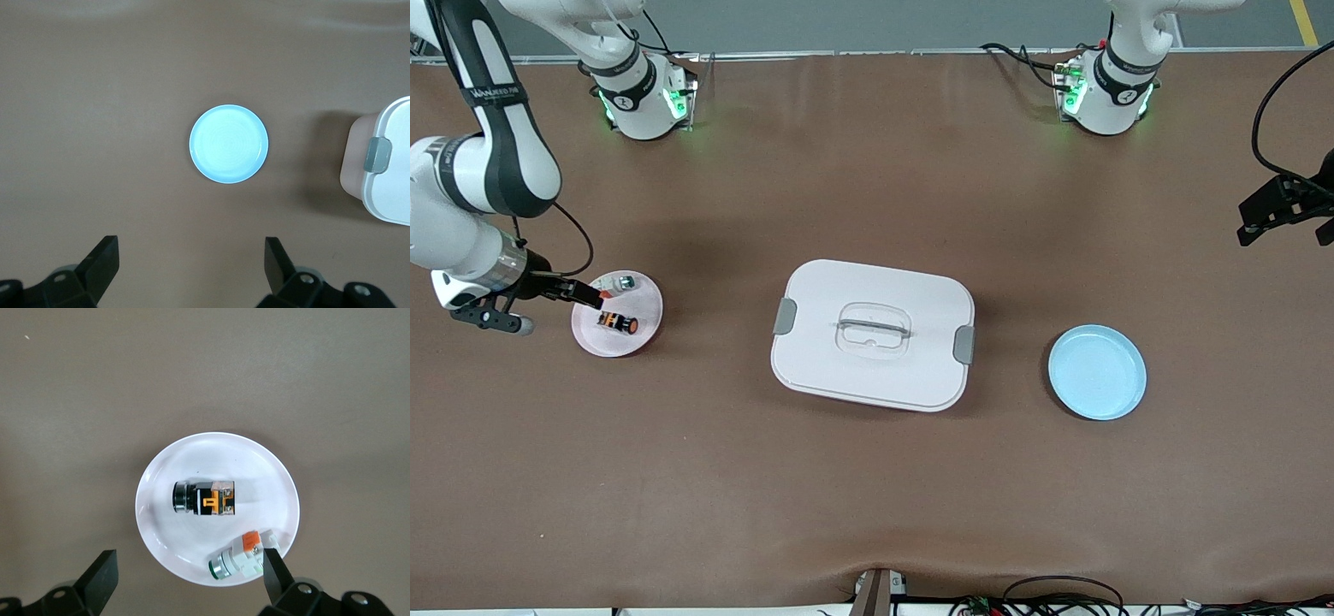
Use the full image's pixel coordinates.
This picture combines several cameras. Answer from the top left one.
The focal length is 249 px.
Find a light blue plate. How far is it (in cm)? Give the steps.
Pixel: (228, 143)
Edges: (189, 144), (268, 144)
Size in pixels = 268 - 189 = 79 px
Physical size ≈ 18.7 cm
Distance = focal length * physical size / size in pixels = 249 * 18.7 / 79 = 58.9 cm
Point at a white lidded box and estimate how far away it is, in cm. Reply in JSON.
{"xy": [391, 173], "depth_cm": 45.5}
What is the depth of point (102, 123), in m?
0.603
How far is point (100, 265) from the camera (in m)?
0.125
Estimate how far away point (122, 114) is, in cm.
60.1
